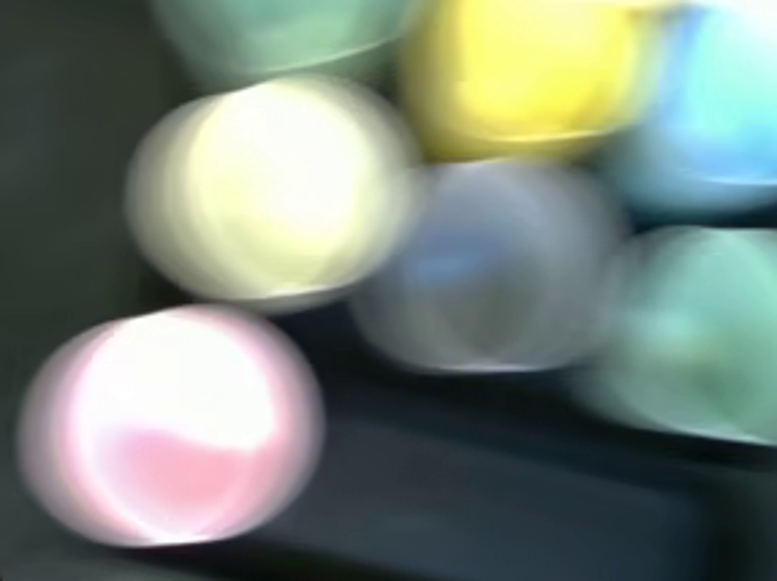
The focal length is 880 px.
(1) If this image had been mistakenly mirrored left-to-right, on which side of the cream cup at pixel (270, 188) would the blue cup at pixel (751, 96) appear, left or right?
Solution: left
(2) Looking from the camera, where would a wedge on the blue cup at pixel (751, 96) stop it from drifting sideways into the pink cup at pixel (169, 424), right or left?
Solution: left
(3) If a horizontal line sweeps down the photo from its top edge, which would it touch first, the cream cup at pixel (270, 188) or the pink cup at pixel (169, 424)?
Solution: the cream cup
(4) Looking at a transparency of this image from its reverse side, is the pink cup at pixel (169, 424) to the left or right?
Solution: right
